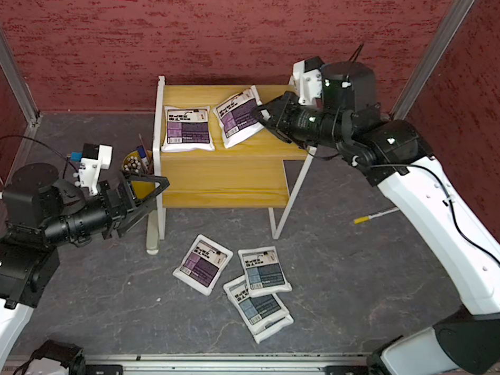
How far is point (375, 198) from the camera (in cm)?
104.5
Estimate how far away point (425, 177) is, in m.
0.465
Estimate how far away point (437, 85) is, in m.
1.081
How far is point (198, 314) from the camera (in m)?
0.845
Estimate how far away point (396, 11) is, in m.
0.990
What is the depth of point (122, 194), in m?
0.537
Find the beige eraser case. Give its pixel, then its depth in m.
(153, 227), 0.932 m
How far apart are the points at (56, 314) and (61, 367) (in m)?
0.238
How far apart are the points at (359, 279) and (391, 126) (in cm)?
53.9
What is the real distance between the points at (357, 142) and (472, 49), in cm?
70.2
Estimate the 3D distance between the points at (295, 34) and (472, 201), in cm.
61.0
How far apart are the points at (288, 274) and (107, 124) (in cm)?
69.7
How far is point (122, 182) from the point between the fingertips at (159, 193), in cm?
10.1
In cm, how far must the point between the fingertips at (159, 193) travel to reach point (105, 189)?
10.4
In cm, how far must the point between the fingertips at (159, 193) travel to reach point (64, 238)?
16.3
